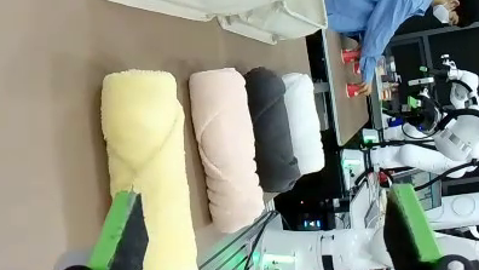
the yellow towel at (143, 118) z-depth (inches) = 15.2
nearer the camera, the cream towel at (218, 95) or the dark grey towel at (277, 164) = cream towel
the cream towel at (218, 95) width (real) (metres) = 0.074
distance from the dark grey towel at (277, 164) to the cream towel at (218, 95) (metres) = 0.210
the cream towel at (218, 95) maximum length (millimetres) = 207
